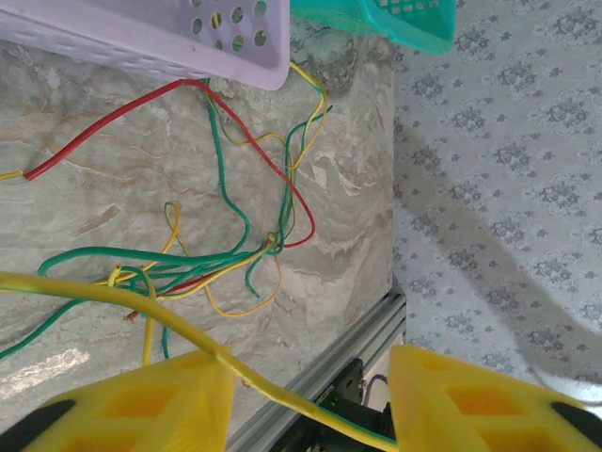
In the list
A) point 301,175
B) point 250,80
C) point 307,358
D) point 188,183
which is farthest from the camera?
point 307,358

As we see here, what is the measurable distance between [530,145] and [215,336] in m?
0.521

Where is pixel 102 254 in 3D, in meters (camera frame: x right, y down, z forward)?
(-0.111, 0.015, 0.200)

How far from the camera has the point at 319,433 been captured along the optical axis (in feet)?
1.329

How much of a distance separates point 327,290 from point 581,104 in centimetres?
43.5

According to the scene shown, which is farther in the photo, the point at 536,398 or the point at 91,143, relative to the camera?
the point at 91,143

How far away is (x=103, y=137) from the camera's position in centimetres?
19.7

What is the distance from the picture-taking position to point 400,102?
63.2 cm

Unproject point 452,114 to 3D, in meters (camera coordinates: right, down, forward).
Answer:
(0.237, -0.181, 0.591)

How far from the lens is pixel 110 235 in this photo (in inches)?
8.05

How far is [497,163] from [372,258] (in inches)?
9.87

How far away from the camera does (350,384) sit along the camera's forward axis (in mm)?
487

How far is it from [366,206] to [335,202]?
0.293 feet

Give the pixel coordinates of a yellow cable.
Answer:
(94, 290)

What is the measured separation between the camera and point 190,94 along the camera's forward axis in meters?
0.243

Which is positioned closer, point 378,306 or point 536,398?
point 536,398

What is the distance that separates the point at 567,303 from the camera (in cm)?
55.4

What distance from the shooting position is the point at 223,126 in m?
0.270
